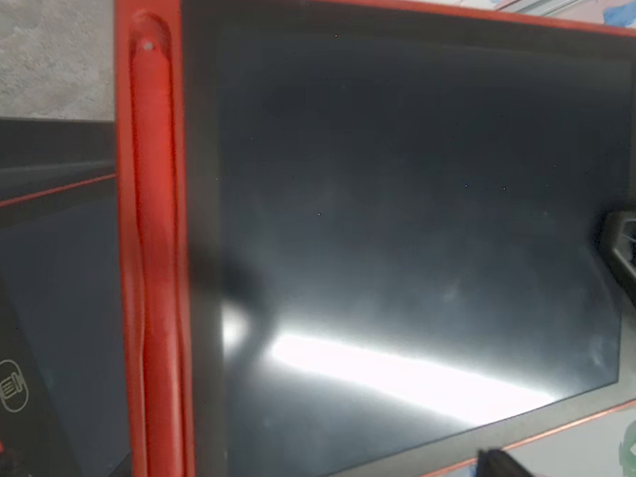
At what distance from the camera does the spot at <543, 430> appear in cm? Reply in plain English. Maybe 19.1 centimeters.
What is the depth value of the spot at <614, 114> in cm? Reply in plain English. 19.3 centimeters, roughly.
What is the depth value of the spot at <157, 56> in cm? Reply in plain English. 10.6 centimeters from the camera.
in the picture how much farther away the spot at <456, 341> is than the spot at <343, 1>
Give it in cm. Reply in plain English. Something like 3.5 centimeters.
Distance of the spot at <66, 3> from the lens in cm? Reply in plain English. It's 28.2 centimeters away.
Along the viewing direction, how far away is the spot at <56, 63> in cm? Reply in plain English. 26.1 centimeters.
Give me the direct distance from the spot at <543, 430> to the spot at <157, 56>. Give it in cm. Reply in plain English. Straight line: 18.0 centimeters.
